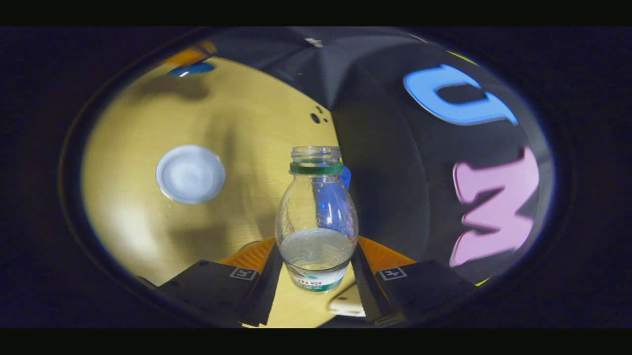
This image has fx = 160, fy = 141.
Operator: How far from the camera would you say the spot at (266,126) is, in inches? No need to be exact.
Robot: The spot at (266,126) sits about 12 inches away.
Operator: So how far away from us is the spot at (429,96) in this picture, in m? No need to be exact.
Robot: 0.28 meters.
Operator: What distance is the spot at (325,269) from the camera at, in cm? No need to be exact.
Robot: Close to 10 centimeters.
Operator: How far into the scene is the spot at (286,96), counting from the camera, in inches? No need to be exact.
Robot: I'd say 15 inches.
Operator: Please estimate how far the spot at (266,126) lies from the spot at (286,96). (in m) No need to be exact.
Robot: The distance is about 0.16 meters.
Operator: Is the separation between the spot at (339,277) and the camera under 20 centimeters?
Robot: yes
